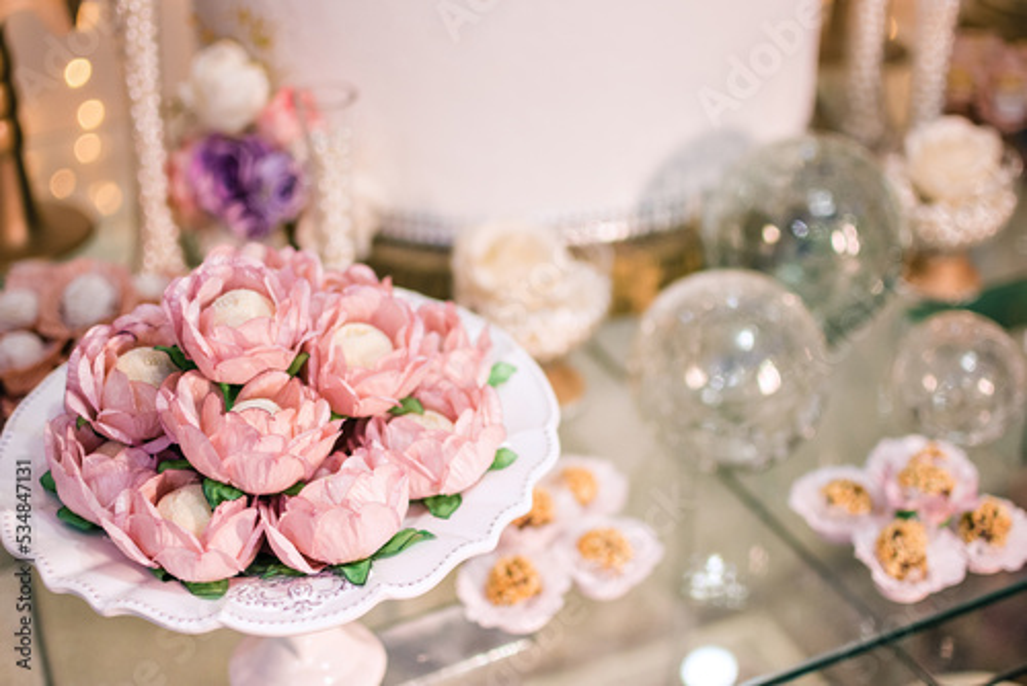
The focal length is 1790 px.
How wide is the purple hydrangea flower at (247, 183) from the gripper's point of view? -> 7.8 centimeters.
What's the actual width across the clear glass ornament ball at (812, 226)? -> 12.8 centimeters.
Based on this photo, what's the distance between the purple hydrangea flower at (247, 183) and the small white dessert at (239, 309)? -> 36.1 centimeters.
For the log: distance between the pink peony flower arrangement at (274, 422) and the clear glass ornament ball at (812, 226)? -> 47.3 centimeters.
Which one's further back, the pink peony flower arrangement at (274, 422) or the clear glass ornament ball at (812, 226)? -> The clear glass ornament ball.
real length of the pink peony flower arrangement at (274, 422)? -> 20.9 centimeters.
